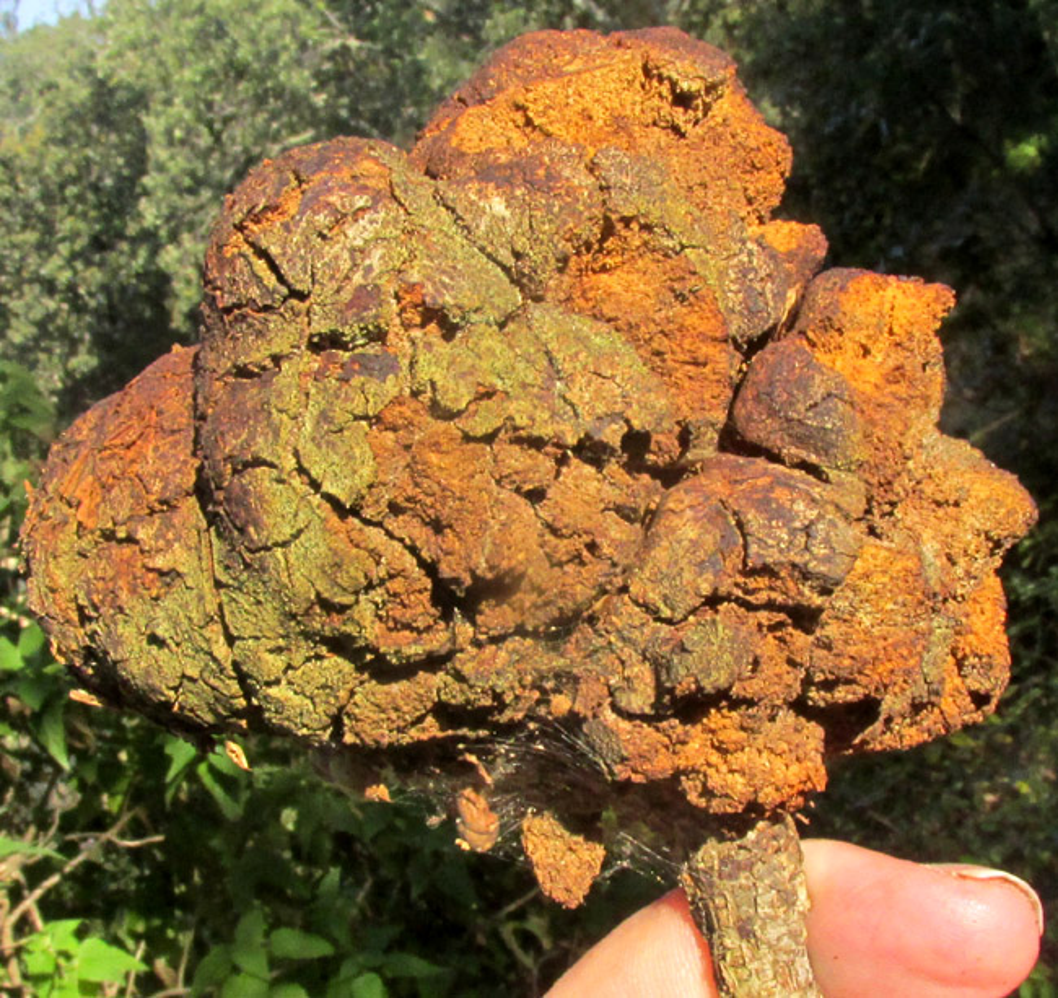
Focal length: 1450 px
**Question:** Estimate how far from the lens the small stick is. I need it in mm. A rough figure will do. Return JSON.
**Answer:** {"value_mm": 214}

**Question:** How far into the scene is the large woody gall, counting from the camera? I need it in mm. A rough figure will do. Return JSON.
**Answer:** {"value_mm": 193}

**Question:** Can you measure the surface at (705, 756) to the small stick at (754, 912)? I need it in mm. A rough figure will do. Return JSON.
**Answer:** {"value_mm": 31}

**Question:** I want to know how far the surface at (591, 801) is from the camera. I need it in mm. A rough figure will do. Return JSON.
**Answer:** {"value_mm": 221}

